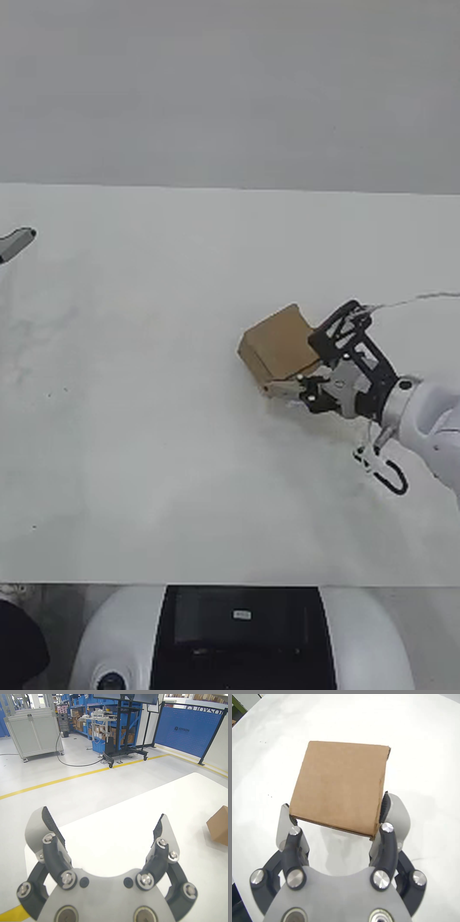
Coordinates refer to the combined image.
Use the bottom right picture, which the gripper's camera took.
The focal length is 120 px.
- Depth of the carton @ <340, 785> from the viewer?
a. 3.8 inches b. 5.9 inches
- a
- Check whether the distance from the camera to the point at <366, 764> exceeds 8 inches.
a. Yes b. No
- b
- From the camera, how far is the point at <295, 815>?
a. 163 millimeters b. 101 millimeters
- b
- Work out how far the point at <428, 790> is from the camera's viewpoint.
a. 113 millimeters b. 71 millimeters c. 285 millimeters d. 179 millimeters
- d
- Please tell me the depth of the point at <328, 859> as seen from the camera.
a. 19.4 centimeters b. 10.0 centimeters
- a
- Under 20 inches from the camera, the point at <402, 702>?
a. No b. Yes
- b
